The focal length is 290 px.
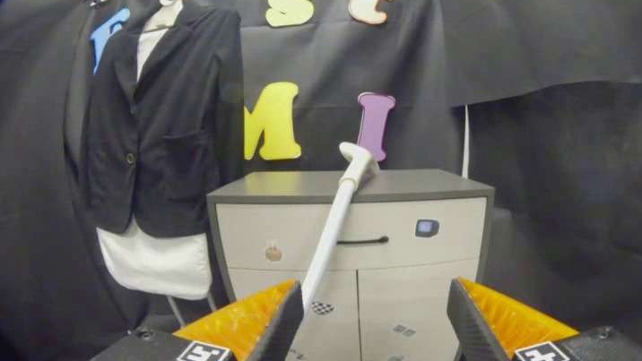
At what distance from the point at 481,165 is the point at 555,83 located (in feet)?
1.72

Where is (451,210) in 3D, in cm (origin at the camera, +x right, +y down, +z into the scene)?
(23.7, 6.5, 49.1)

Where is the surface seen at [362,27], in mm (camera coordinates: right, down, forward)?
(135, -698, 991)

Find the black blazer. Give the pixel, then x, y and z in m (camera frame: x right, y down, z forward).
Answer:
[157, 122], at (-0.370, -0.138, 0.551)

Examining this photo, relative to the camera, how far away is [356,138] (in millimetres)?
1093

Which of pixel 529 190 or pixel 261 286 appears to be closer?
pixel 261 286

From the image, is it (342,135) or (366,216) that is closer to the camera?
(366,216)

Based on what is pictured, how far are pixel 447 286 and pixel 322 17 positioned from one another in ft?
3.75

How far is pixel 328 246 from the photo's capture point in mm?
422

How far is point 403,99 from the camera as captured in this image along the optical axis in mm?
1067

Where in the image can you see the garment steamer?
[337,226]

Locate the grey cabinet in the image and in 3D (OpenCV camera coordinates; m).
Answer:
(350, 267), at (0.048, 0.185, 0.512)

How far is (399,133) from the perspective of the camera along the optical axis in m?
1.11

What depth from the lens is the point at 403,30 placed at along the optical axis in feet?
3.26

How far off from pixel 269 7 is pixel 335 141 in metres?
0.71

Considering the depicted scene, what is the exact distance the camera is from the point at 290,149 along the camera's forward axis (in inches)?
41.97

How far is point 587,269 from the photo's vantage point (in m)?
0.47

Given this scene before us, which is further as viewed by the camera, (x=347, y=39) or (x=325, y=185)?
(x=347, y=39)

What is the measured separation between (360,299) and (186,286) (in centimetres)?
39.0

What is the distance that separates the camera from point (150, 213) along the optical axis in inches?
22.05
